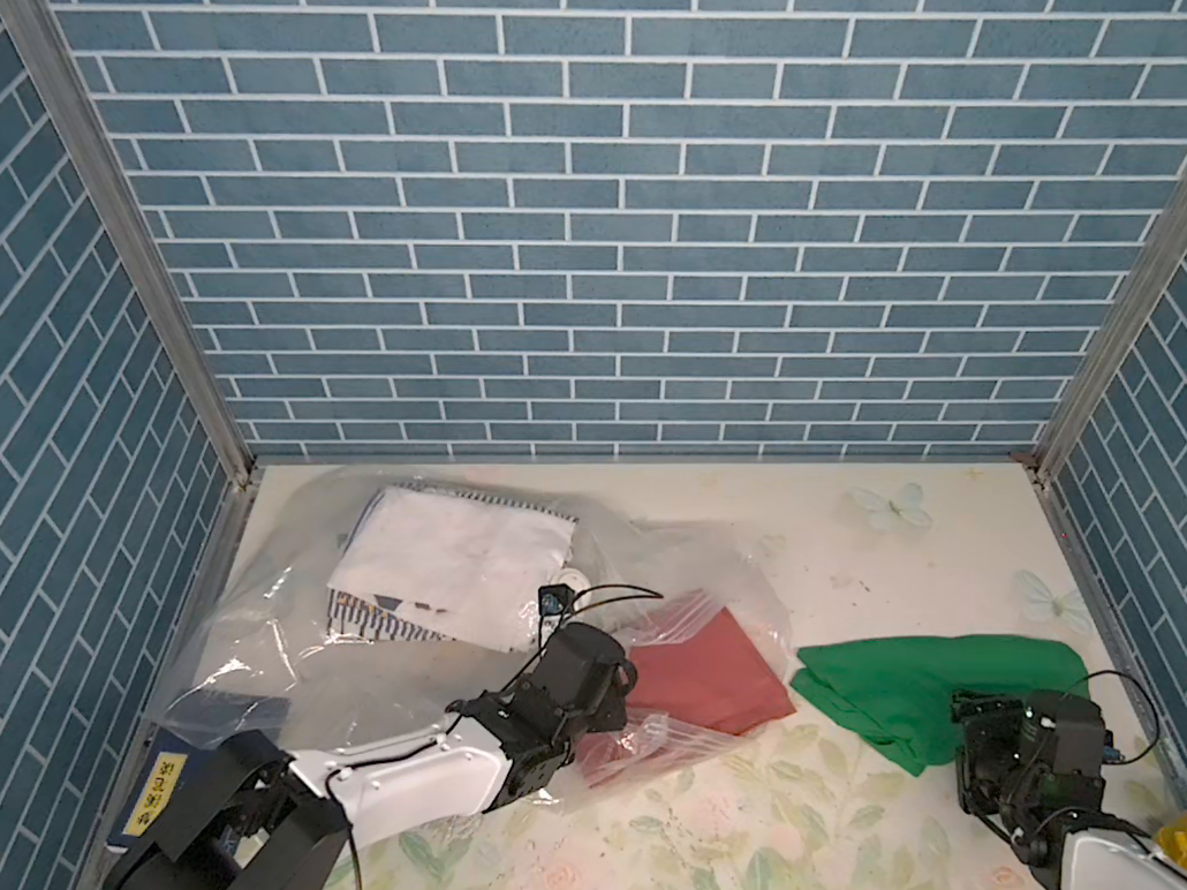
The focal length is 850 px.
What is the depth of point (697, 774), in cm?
92.7
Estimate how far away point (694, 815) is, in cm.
90.3
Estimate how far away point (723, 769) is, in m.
0.934
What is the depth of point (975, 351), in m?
1.127
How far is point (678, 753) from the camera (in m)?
0.842
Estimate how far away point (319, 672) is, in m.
0.911
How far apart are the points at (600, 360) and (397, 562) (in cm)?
37.8
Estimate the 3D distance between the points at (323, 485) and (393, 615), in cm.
30.2
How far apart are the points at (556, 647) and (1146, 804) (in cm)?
69.5
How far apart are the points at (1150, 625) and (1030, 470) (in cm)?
29.9
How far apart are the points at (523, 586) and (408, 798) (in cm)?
46.2
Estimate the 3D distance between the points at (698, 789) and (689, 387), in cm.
53.8
